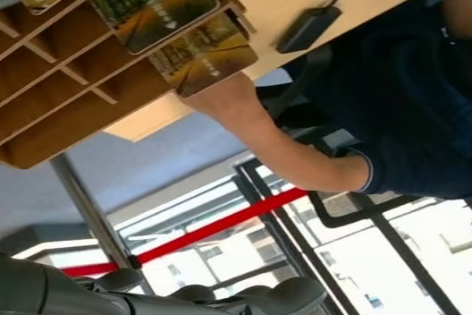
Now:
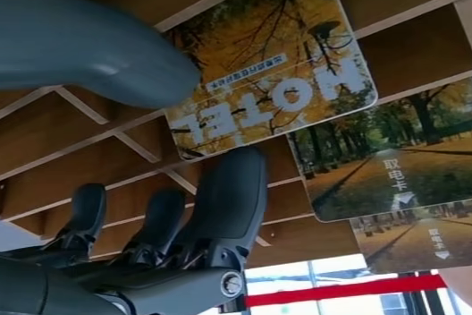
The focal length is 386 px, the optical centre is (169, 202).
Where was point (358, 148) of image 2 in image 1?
moved
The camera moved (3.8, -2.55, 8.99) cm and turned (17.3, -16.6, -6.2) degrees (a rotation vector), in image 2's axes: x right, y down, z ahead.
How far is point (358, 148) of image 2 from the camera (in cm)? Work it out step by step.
Match in image 1: it moved, so can't triangulate
Depth by eye: about 7.0 cm
